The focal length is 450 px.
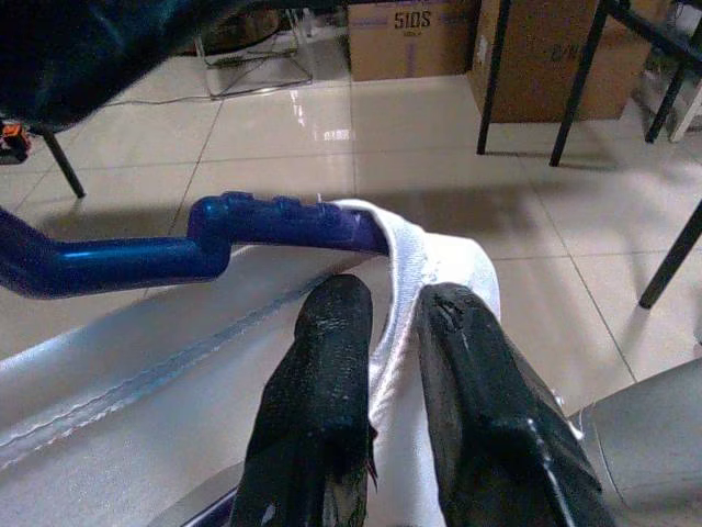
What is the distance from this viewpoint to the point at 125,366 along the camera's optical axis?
9.3 cm

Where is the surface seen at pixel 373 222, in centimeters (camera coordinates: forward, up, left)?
(9.8, 0.9, -0.4)

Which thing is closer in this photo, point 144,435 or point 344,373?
point 344,373

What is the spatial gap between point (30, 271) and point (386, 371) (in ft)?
0.212

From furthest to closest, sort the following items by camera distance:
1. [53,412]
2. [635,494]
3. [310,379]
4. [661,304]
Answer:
[661,304]
[635,494]
[53,412]
[310,379]

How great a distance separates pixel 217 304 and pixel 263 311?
0.034ft

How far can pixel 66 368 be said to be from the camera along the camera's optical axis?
89mm

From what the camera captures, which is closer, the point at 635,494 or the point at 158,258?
the point at 158,258

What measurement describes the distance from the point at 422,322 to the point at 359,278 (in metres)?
0.015

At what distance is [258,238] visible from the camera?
87 mm

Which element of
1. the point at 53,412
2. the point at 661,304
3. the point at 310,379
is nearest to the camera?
the point at 310,379

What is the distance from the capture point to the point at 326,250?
0.314ft

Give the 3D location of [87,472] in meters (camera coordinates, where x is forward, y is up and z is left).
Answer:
(0.096, -0.045, 0.057)

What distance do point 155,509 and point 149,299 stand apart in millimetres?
52

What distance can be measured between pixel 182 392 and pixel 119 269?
3.8 centimetres

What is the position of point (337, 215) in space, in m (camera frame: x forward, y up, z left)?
(0.093, 0.010, 0.003)

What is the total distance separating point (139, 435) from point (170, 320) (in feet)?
0.092

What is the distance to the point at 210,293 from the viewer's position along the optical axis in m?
0.095

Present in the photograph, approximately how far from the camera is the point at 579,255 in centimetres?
102.0

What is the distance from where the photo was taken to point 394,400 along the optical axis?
0.093 metres

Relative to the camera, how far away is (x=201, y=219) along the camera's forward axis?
8.2 cm

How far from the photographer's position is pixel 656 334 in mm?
901

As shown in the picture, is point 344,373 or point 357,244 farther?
point 357,244
